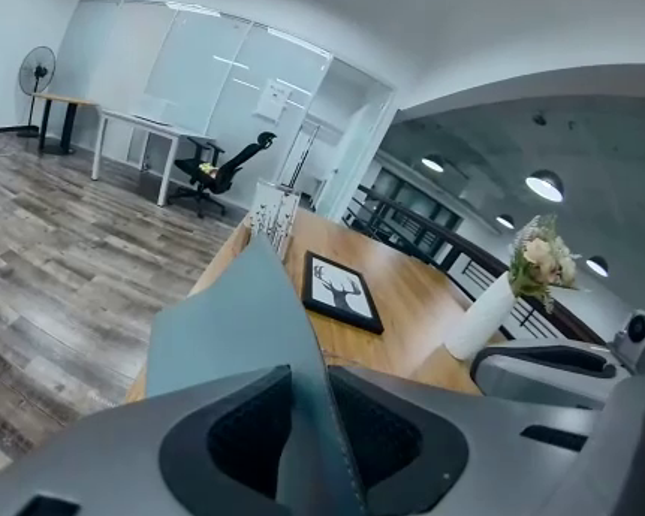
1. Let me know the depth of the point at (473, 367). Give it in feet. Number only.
0.4
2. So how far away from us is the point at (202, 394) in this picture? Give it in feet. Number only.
0.2
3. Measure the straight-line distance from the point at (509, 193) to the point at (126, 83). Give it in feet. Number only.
25.4
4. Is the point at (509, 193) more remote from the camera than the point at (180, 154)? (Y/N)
Y.
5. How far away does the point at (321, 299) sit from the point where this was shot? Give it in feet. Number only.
1.2
